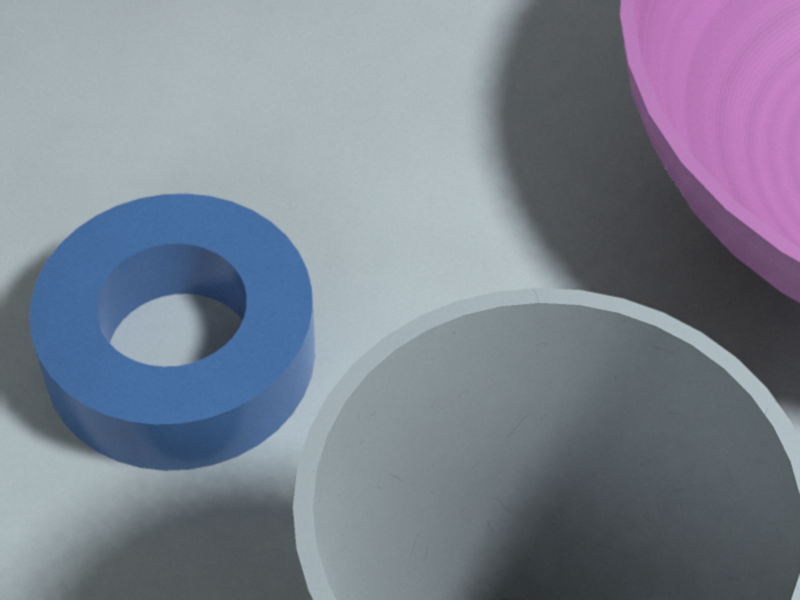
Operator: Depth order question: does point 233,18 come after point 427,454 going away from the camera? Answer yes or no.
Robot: Yes.
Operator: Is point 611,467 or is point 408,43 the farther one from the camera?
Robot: point 408,43
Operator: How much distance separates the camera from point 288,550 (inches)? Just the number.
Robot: 14.0
